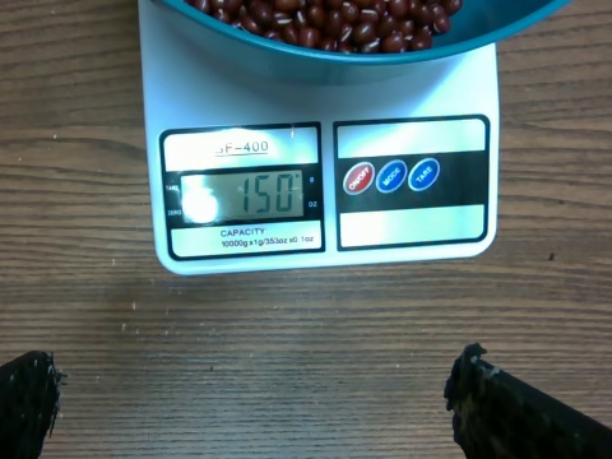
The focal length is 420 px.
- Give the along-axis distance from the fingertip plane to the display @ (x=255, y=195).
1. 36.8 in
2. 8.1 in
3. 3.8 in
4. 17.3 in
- 3
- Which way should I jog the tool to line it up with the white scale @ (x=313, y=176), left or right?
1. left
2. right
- 2
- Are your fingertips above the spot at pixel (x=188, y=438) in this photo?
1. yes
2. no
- 1
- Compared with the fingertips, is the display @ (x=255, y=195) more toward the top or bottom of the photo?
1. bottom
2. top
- 2
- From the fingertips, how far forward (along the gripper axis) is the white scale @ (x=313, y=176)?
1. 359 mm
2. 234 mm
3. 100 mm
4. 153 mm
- 3
